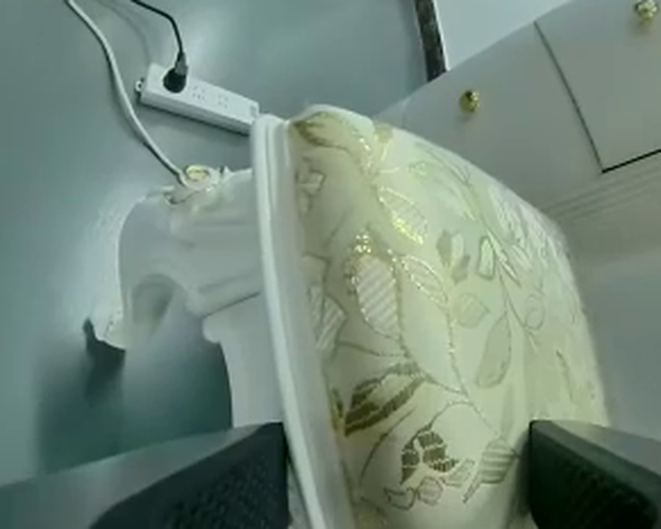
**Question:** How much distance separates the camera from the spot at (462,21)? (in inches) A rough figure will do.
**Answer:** 47 inches.

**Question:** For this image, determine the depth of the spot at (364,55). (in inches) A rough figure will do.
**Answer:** 38 inches.

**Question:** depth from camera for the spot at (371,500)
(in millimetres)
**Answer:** 72 millimetres.

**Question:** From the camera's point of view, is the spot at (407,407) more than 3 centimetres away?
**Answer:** Yep.

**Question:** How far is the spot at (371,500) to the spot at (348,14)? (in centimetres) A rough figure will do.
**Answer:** 126 centimetres.

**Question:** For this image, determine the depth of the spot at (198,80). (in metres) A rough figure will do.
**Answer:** 0.52 metres.

